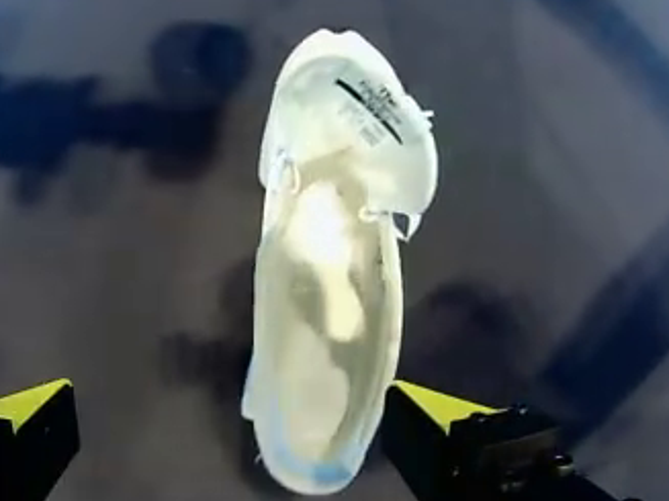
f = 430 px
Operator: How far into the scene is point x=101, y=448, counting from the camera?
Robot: 10.9 in.
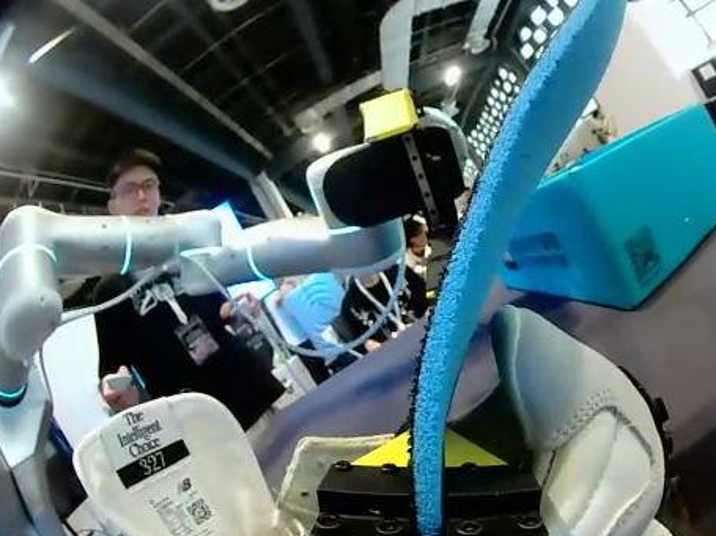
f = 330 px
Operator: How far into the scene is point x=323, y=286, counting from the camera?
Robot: 127.8 in.
